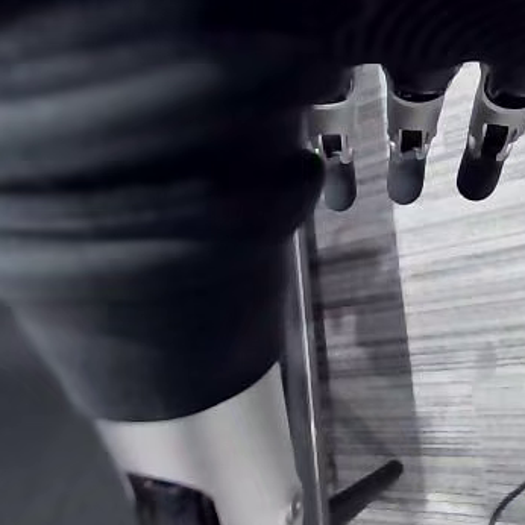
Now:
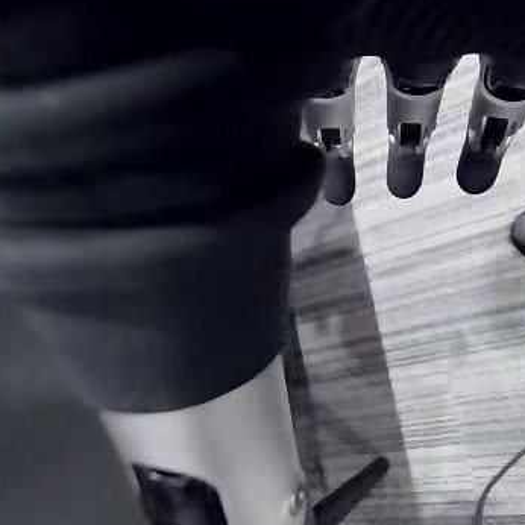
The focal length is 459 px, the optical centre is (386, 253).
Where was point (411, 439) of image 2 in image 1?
[429, 446]
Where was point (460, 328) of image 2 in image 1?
[489, 339]
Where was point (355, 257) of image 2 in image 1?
[390, 257]
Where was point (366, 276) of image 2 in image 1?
[398, 277]
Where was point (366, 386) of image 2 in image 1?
[387, 387]
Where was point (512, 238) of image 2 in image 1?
out of view
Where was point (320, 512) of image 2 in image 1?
[332, 507]
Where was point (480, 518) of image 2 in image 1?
out of view
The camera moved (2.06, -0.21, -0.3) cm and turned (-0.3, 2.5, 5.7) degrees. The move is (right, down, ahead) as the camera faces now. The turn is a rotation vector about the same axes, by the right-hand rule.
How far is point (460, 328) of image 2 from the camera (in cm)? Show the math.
In image 1: (489, 339)
Lens distortion: small
With the camera's turn undone = (489, 339) rotated by (0.3, -2.5, -5.7) degrees = (476, 326)
Parallax in x = 476 - 460 = 16 px
Pixels from centre = 476 - 386 = 90 px
Depth = (focal length × move right - pixels from centre × move ahead) / parallax = (459 × 2.06 - 90 × (-0.3)) / 16 = (945.54 - (-27)) / 16 = 972.54 / 16 = 60.8 cm
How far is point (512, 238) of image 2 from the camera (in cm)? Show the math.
In image 1: out of view, so can't triangulate
Depth by eye ≈ 56.3 cm
